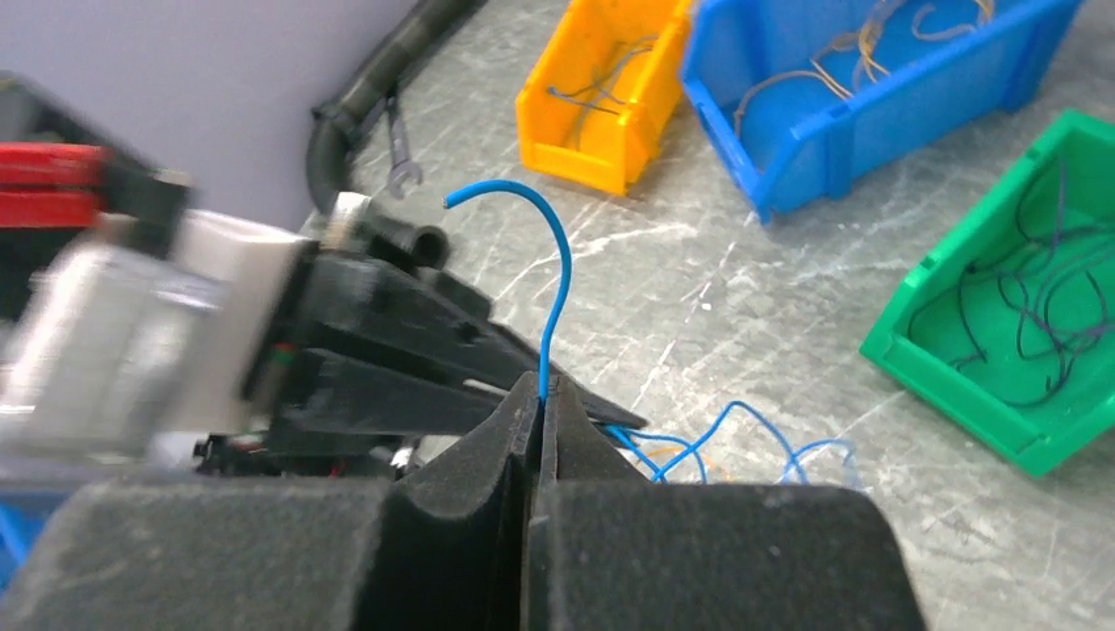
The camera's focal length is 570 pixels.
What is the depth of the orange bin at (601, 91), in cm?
53.0
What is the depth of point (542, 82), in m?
0.537
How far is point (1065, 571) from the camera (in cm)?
33.2
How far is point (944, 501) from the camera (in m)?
0.366
